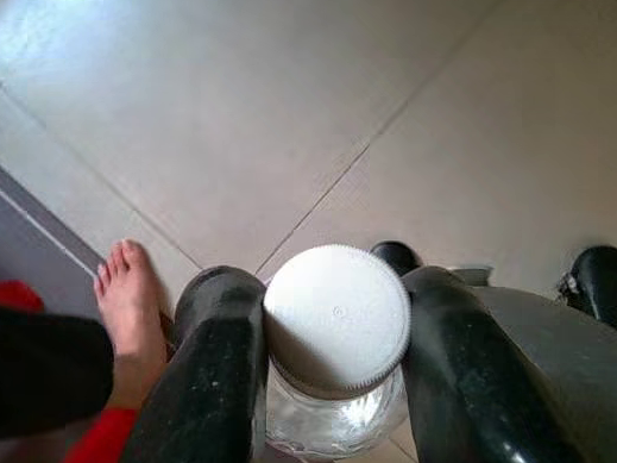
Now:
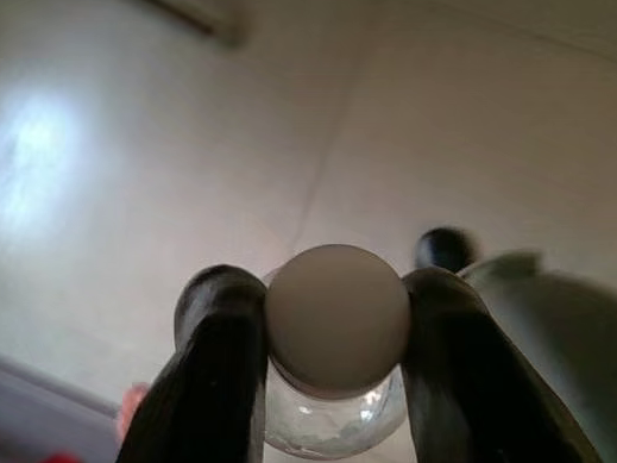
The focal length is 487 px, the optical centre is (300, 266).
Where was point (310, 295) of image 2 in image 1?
moved
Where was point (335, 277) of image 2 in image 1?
moved
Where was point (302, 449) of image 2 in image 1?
moved
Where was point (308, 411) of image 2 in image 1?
moved
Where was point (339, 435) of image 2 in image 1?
moved
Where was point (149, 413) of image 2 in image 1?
on the gripper
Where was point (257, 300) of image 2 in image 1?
on the gripper
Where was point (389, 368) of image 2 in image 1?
on the gripper
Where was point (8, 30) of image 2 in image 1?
out of view
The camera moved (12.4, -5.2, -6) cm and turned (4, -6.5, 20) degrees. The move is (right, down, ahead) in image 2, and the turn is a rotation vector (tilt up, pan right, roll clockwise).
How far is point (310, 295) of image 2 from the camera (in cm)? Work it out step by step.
Match in image 1: it moved, so can't triangulate
Estimated depth ≈ 8.8 cm
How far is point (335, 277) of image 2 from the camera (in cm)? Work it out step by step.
Match in image 1: it moved, so can't triangulate
Estimated depth ≈ 9.1 cm
